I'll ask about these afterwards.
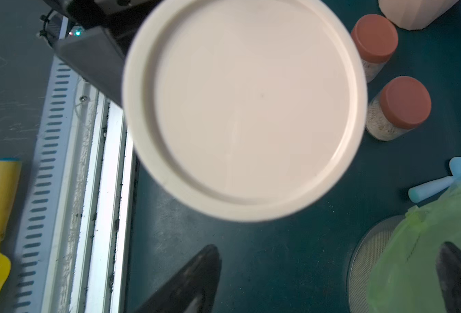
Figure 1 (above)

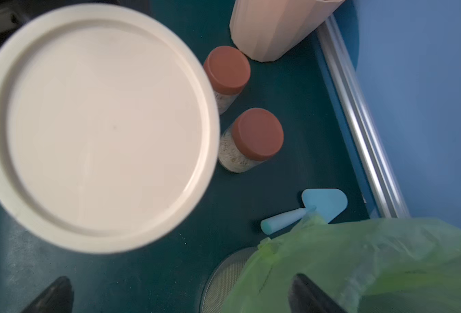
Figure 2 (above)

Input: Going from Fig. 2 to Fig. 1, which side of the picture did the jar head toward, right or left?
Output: right
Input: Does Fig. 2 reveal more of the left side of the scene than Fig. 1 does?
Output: no
